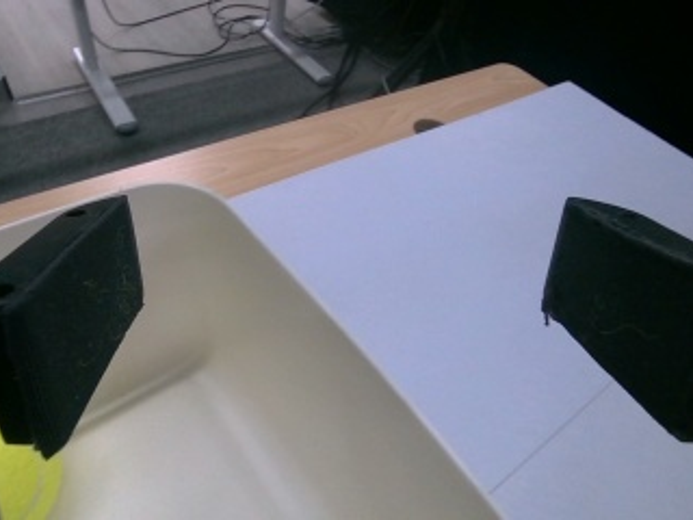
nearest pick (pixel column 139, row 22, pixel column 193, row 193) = Pixel column 193, row 193.
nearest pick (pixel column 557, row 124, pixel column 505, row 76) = Pixel column 557, row 124.
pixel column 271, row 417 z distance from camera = 27.0 cm.
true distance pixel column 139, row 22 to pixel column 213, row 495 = 219.3 cm.
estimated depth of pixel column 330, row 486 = 24.6 cm.
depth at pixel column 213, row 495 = 25.6 cm.
